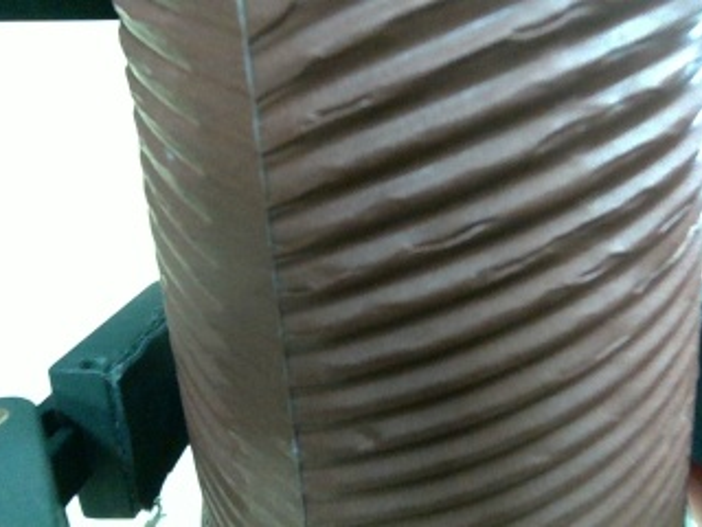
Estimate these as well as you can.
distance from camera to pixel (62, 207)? 24.6 cm
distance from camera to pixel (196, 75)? 4.1 cm
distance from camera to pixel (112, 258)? 22.5 cm
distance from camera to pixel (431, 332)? 4.2 cm
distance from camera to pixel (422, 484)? 4.7 cm
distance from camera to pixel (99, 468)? 6.8 cm
